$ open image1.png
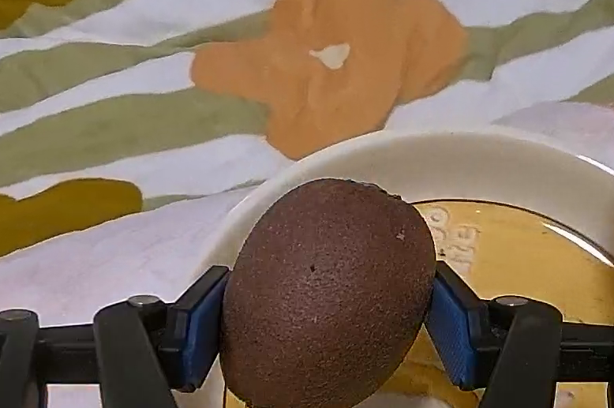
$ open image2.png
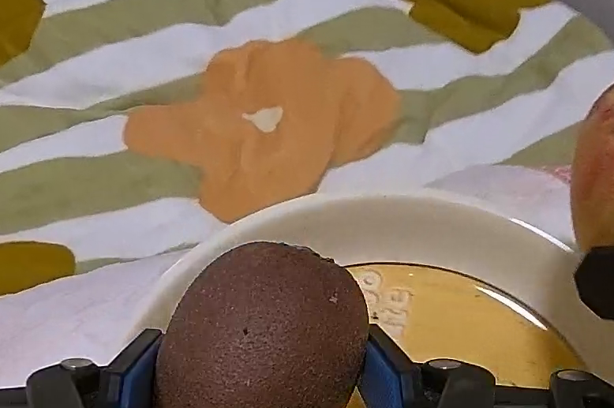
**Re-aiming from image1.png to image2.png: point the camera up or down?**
up

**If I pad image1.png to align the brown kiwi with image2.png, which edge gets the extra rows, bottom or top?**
top

